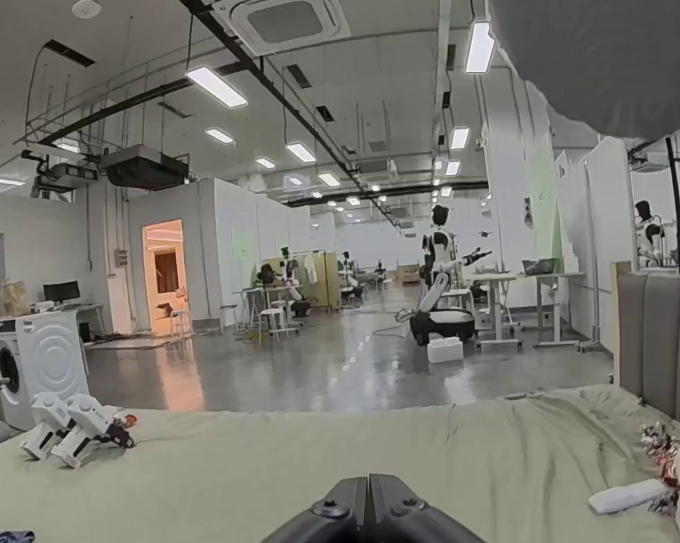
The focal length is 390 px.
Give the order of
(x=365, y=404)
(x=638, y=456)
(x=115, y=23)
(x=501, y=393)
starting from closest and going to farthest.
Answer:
(x=638, y=456)
(x=501, y=393)
(x=365, y=404)
(x=115, y=23)

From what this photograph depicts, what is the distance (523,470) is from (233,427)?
0.808 m

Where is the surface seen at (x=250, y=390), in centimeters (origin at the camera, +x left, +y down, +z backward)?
(80.7, 103.6, -332.2)

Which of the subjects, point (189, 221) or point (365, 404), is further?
point (189, 221)

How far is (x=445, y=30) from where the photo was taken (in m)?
4.721

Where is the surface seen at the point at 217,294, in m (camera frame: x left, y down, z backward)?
(2.428, 0.419, -7.547)

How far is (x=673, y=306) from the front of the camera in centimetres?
67.9

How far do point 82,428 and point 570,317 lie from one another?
4491 millimetres

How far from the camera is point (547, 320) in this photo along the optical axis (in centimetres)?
461.4

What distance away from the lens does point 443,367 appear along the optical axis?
3.305 m

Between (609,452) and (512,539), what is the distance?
33.3 cm

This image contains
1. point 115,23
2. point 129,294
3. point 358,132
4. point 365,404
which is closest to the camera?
point 365,404

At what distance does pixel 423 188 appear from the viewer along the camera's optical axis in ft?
25.833

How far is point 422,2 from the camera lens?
5.319 metres

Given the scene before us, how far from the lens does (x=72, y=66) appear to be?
5.684 meters

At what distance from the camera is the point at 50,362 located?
231.4 cm

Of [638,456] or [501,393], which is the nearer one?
[638,456]

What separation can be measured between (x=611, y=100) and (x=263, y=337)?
587.8cm

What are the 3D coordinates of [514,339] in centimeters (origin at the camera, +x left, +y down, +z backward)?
(-177.8, 67.4, -369.9)

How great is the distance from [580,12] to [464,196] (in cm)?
731.5

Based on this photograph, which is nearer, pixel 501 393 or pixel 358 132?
pixel 501 393

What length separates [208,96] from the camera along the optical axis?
7.807 metres

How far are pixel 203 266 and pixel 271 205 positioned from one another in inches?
77.43
